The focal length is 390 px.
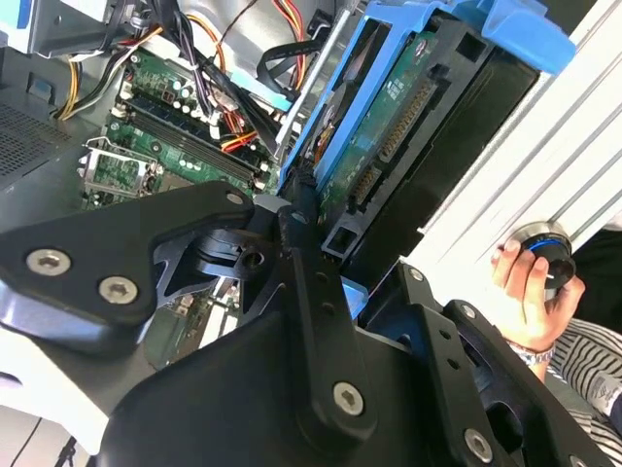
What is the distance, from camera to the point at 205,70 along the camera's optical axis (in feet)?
1.018

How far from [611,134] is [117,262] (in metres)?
0.487

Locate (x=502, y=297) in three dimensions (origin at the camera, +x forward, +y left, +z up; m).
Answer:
(0.441, -0.223, -0.075)

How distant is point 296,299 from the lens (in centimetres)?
8.1

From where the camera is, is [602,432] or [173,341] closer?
[173,341]

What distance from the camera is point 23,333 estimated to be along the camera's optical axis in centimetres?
6.0

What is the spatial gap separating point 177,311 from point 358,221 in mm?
403

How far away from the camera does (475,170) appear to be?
41.8 centimetres

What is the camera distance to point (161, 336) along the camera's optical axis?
17.09 inches

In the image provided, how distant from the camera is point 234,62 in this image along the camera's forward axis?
366 mm

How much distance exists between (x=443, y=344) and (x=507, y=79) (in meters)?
0.064

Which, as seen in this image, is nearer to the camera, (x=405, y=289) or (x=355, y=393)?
(x=355, y=393)

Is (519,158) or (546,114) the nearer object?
(546,114)

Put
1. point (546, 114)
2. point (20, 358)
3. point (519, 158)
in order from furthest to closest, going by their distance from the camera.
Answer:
point (519, 158), point (546, 114), point (20, 358)

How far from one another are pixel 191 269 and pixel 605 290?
0.793 m

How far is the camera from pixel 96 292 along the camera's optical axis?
0.207 feet

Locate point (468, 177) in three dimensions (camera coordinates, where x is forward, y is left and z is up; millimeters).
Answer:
(423, -176, 60)

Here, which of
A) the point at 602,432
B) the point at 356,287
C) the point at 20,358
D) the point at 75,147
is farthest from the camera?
the point at 602,432

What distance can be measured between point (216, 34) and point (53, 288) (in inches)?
13.87

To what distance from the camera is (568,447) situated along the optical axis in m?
0.078

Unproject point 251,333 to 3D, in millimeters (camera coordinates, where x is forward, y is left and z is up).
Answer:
(75, 11, -20)

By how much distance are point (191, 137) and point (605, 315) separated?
2.454ft

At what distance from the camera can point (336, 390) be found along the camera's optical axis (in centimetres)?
6.3
